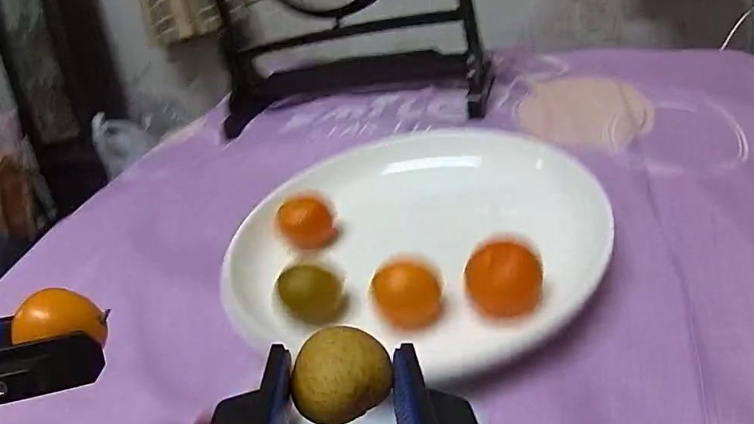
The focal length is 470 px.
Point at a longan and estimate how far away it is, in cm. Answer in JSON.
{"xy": [342, 376], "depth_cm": 11.1}
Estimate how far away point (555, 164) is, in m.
0.32
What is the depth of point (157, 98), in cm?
155.8
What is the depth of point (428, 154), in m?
0.39
